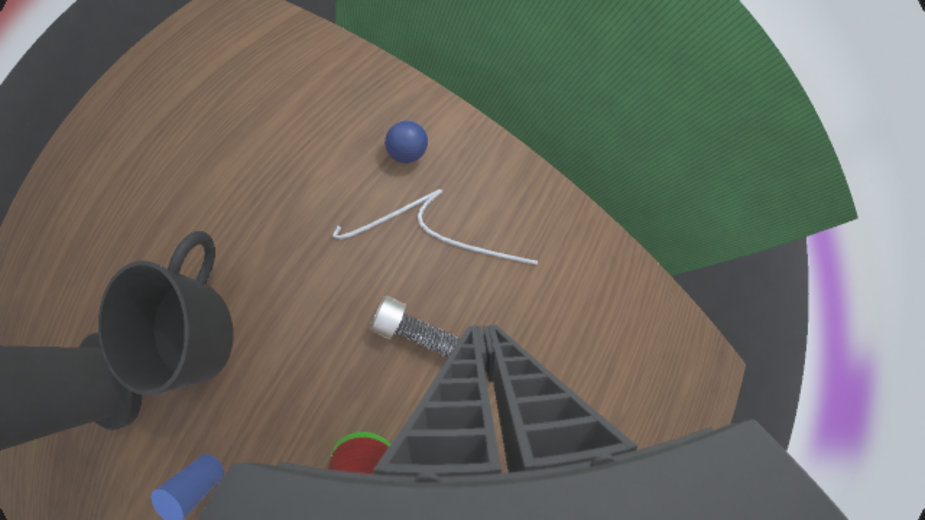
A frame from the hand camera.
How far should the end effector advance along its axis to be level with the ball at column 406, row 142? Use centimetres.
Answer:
15.8 centimetres
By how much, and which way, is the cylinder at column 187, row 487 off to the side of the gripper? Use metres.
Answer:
Left: 0.200 metres
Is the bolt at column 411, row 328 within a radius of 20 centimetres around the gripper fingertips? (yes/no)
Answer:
Yes
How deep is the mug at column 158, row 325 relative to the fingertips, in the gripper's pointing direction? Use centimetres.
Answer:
5.3 centimetres
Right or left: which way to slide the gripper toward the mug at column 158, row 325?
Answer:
Left
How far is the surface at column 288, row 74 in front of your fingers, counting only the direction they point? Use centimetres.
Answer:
20.5 centimetres
